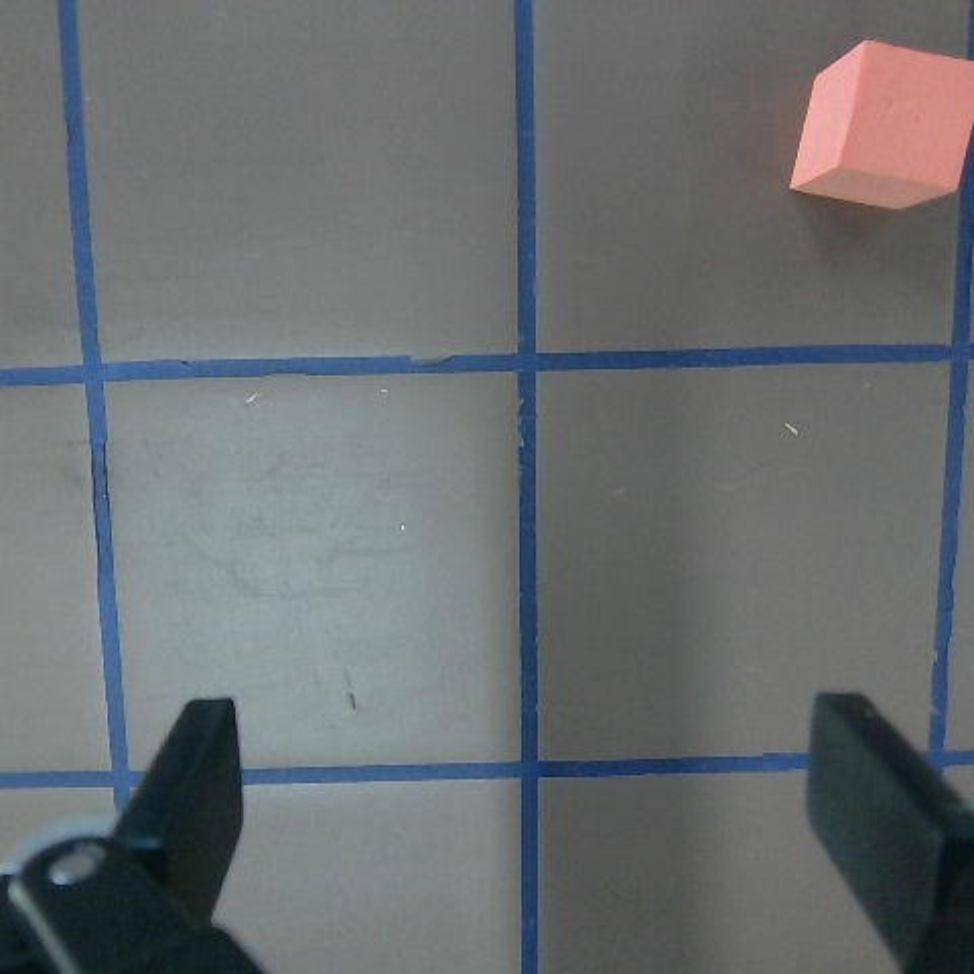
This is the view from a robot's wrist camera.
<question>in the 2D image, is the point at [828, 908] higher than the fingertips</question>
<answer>no</answer>
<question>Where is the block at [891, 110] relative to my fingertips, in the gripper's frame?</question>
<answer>right: 18.8cm, up: 15.2cm and forward: 33.3cm</answer>
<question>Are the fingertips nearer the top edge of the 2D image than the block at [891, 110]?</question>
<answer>no</answer>
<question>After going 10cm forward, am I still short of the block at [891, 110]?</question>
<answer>yes</answer>
